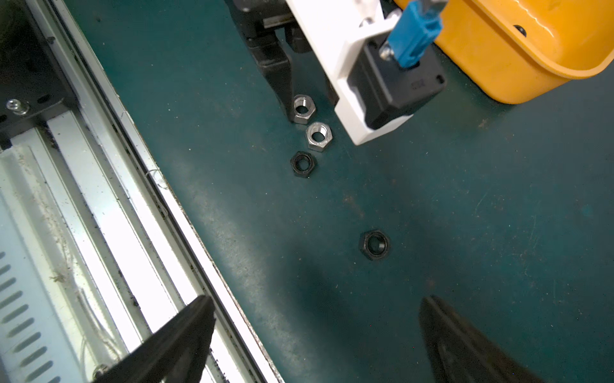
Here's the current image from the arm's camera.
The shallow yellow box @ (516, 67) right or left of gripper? Right
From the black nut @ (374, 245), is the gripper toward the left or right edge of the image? Left
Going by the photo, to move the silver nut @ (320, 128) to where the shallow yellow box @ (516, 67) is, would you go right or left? Right
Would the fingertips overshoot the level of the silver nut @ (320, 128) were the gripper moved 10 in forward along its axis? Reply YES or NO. YES
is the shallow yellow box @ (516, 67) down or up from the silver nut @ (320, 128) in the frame Up
